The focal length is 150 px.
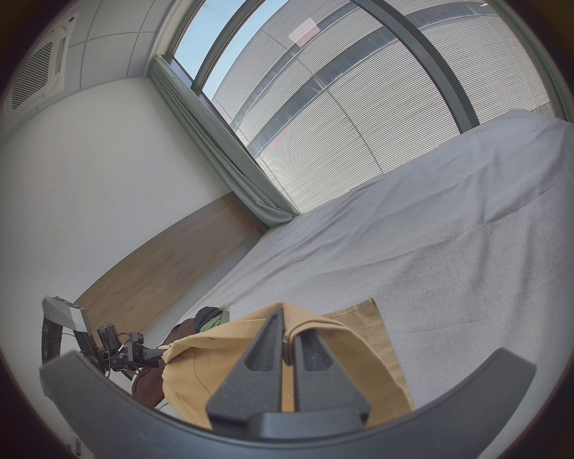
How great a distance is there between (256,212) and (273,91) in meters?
0.95

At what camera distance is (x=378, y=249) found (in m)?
0.30

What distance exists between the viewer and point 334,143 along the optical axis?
2.944 ft

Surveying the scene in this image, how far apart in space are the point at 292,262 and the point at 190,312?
61.9cm

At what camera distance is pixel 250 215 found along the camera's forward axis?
1320 mm

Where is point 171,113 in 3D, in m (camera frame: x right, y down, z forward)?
(-1.147, -1.173, 1.091)

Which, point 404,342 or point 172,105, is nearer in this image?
point 404,342

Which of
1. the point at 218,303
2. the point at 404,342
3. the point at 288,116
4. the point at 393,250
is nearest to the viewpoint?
the point at 404,342

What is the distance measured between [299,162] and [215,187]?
28.67 inches

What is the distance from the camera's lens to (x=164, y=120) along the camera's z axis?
1.03 m

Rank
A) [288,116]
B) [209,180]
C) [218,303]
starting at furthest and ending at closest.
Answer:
[209,180]
[288,116]
[218,303]

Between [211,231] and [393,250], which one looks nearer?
[393,250]

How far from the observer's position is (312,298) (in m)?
0.30

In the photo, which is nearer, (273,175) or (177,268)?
(177,268)

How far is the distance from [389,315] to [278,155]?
122.2 centimetres

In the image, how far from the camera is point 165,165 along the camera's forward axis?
3.176 feet

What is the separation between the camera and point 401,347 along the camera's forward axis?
0.398ft

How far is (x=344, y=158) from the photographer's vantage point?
35.95 inches

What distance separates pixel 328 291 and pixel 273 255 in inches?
16.56

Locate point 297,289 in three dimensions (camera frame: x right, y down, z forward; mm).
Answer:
(29, 147, 366)

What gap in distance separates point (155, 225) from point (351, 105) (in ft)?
4.79

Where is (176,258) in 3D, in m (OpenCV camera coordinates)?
(-0.681, 0.179, 0.829)

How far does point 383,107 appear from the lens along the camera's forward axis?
2.141 ft
